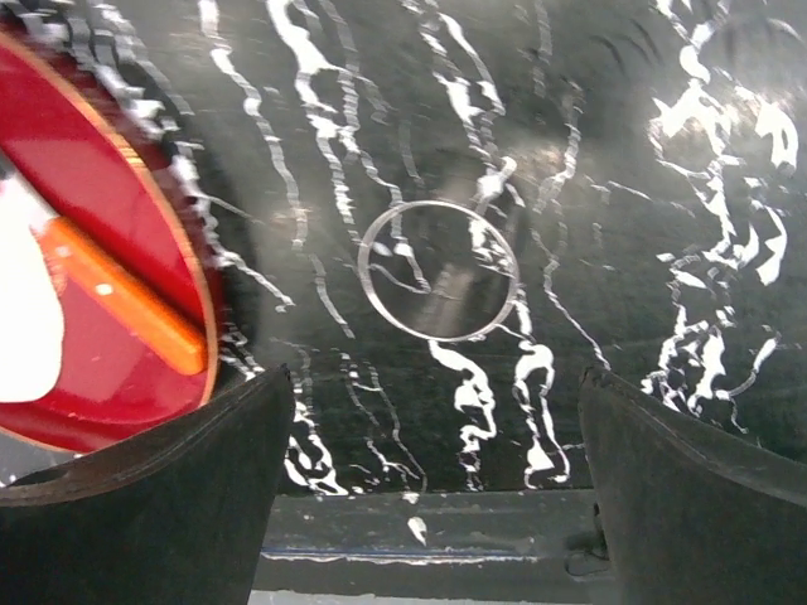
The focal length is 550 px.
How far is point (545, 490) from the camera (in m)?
0.349
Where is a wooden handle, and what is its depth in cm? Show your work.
Pixel: (156, 324)
Edge pixels: (45, 226), (204, 366)
Apparent size = sqrt((204 - 45)**2 + (366 - 226)**2) = 212 px
True size ~ 11.6 cm
Depth = focal length * true size / apparent size = 550 * 11.6 / 212 = 30.1 cm
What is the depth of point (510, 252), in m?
0.266
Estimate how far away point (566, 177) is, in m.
0.241
